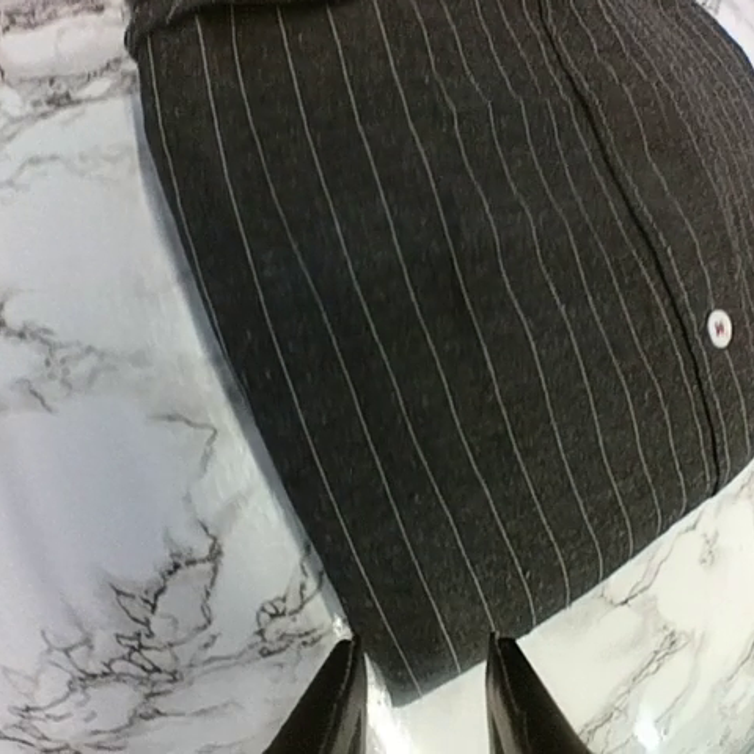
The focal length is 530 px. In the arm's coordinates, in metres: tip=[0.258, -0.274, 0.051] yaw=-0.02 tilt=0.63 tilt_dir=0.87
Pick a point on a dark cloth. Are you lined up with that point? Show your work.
Dark cloth: pixel (468, 219)
Spot straight below the gripper: (370, 607)
Offset right in the image ≈ 0.025 m
Offset up in the image ≈ 0.098 m
Image right, in the arm's axes = (cos(yaw), sin(yaw)) = (cos(-0.02), sin(-0.02)) = (1.000, -0.020)
Image up, in the arm's axes = (-sin(yaw), cos(yaw)) = (0.020, 1.000)
Move = offset right × image right + offset up × image up = 0.025 × (1.000, -0.020) + 0.098 × (0.020, 1.000) = (0.027, 0.098) m
New position = tip + move = (0.258, -0.274) + (0.027, 0.098) = (0.285, -0.176) m
Distance to move = √(0.027² + 0.098²) = 0.102 m
Lined up (within 0.02 m)? 0.102 ≥ 0.02, so no
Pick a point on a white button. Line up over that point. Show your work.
White button: pixel (720, 325)
Spot straight below the gripper: (370, 607)
Offset right in the image ≈ 0.110 m
Offset up in the image ≈ 0.074 m
Image right, in the arm's axes = (cos(yaw), sin(yaw)) = (cos(-0.02), sin(-0.02)) = (1.000, -0.020)
Image up, in the arm's axes = (-sin(yaw), cos(yaw)) = (0.020, 1.000)
Move = offset right × image right + offset up × image up = 0.110 × (1.000, -0.020) + 0.074 × (0.020, 1.000) = (0.111, 0.072) m
New position = tip + move = (0.258, -0.274) + (0.111, 0.072) = (0.369, -0.202) m
Distance to move = √(0.111² + 0.072²) = 0.132 m
Lined up before the move (within 0.02 m)? 0.132 ≥ 0.02, so no
